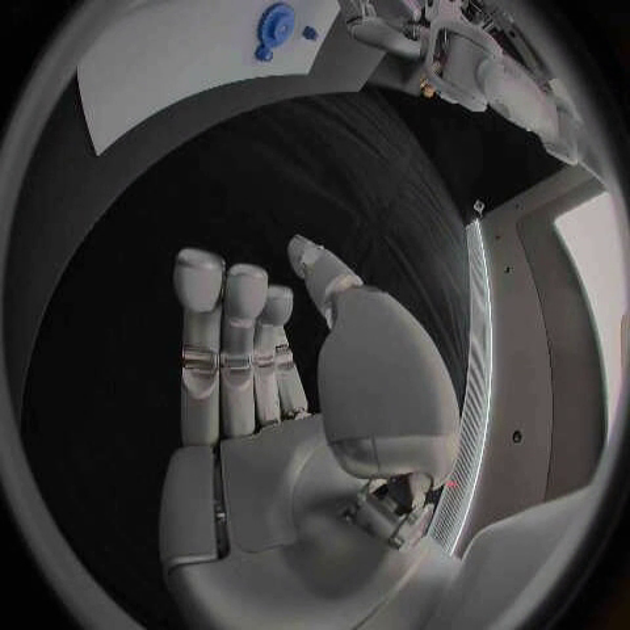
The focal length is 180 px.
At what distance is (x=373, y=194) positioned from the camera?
0.952 metres

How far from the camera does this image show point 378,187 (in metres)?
1.000

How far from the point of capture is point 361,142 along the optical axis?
1.011 meters

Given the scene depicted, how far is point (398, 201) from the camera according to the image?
1094 millimetres

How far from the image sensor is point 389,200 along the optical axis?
1.034 metres
